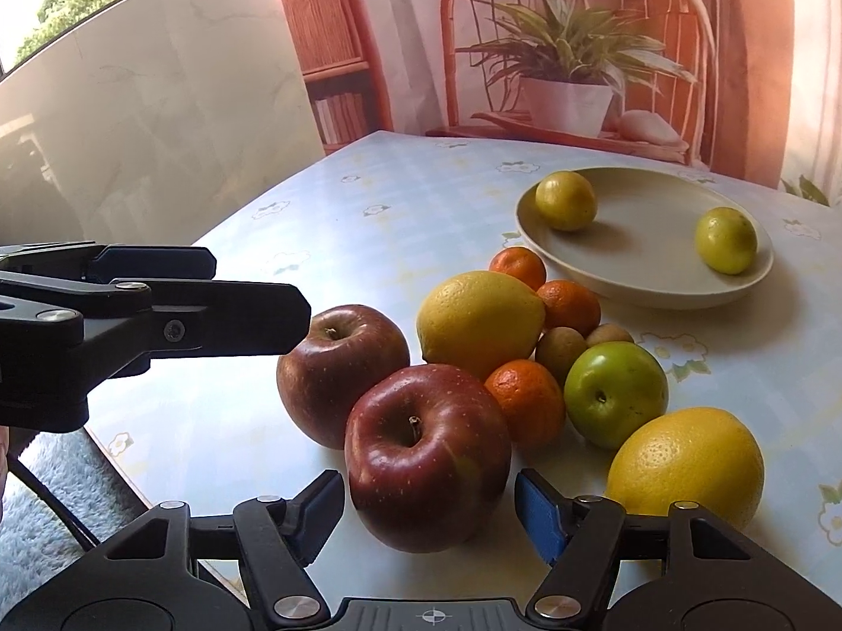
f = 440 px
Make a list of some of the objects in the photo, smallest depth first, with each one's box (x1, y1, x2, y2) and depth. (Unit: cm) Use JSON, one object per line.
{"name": "red apple", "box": [345, 364, 512, 553], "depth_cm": 11.9}
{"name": "yellow lemon", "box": [605, 407, 764, 530], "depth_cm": 12.0}
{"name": "green apple", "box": [564, 341, 669, 451], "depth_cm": 16.4}
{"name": "red apple", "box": [277, 305, 410, 450], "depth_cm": 18.1}
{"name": "yellow lemon", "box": [417, 270, 546, 382], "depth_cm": 19.3}
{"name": "brown kiwi", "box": [535, 327, 588, 389], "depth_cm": 20.0}
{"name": "brown kiwi", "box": [586, 323, 634, 347], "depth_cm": 20.7}
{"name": "yellow lemon", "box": [695, 207, 758, 275], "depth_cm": 23.2}
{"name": "white plate", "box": [516, 168, 774, 310], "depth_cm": 28.5}
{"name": "yellow lemon", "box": [535, 171, 598, 232], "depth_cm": 28.7}

